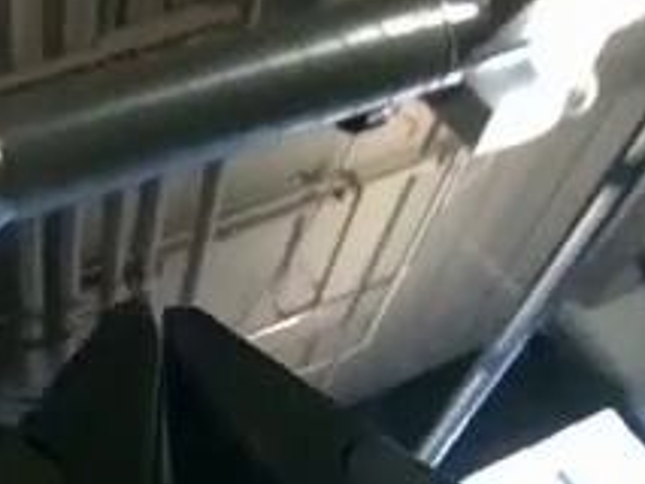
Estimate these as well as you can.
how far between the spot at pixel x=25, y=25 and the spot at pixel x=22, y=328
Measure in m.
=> Estimated: 1.59 meters.
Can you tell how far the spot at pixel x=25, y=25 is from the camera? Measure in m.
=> It's roughly 2.47 meters from the lens.
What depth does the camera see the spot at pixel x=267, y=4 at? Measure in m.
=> Roughly 2.98 meters from the viewpoint.
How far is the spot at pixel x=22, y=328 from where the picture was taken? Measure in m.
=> 3.72 meters from the camera.
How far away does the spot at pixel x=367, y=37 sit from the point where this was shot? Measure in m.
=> I'd say 2.86 meters.
